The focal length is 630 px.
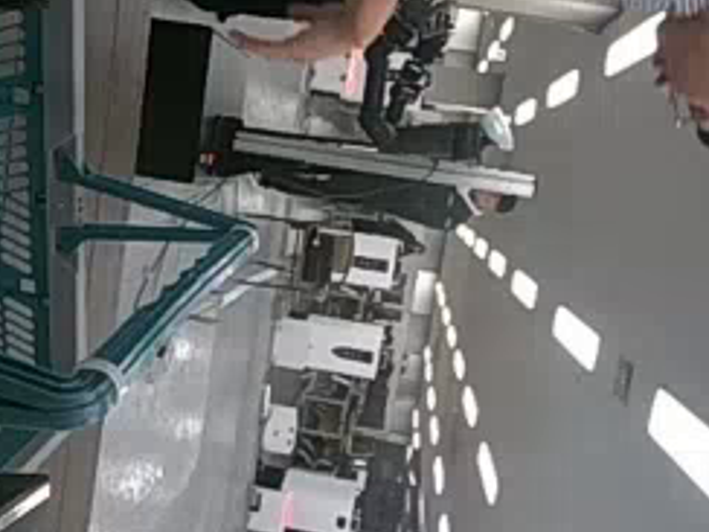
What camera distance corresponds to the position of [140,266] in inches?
108.95

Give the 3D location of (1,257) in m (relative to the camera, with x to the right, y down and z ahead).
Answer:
(-0.225, -0.006, 0.400)

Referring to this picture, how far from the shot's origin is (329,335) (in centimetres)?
602.2

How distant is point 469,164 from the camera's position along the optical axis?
2.388m

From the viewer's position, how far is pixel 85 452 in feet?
2.647

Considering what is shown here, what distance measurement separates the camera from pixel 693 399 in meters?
3.150

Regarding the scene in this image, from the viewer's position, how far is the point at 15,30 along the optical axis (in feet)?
1.199

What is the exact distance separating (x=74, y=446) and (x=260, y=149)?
1.747 m

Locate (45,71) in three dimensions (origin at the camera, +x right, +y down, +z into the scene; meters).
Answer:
(-0.179, -0.113, 0.361)

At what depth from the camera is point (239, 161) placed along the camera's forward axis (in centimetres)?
246.7

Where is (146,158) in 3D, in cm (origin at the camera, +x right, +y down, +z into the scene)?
(-75.9, -39.5, 229.9)

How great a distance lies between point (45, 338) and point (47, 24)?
19.3cm

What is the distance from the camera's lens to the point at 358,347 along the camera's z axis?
6.019 meters

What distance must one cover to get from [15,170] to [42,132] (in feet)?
0.111

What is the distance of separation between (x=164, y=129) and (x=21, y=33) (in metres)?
2.001

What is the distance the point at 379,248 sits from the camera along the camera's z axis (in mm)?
5961
